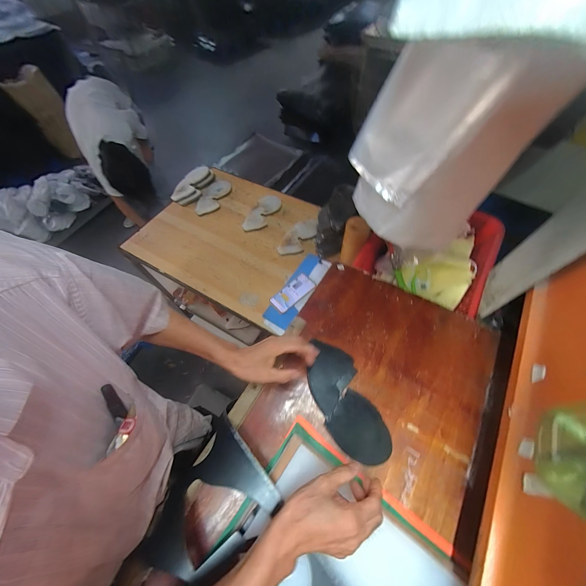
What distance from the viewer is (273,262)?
965mm

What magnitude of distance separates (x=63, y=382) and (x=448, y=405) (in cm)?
60.8

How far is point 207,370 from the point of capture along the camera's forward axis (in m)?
1.546

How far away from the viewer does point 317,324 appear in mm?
590

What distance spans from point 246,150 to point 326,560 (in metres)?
2.542

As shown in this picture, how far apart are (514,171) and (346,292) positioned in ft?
2.350

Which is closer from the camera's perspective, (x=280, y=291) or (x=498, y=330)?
(x=498, y=330)

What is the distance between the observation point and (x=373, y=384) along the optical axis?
52.1cm

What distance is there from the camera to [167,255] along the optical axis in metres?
1.010

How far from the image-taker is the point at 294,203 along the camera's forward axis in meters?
1.106

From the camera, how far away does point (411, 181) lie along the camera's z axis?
1.095 ft

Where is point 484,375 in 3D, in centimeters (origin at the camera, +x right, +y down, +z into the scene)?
(40.7, 17.6, 52.6)

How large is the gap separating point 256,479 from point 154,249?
0.946 m

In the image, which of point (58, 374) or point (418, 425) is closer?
point (58, 374)

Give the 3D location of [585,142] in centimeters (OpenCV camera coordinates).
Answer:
(79.0, -40.8, 66.7)

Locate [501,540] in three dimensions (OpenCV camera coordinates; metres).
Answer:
(0.254, 0.302, 0.302)

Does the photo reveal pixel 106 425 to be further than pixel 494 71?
Yes

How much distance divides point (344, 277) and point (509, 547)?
522 millimetres

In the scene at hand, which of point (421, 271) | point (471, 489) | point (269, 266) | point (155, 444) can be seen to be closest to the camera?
point (155, 444)

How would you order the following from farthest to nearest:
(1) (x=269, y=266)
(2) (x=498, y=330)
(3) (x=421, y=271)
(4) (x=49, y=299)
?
1. (1) (x=269, y=266)
2. (3) (x=421, y=271)
3. (2) (x=498, y=330)
4. (4) (x=49, y=299)

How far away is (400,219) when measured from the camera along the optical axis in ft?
1.291

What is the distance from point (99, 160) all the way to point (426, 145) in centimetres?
170.9

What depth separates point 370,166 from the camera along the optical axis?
0.358m
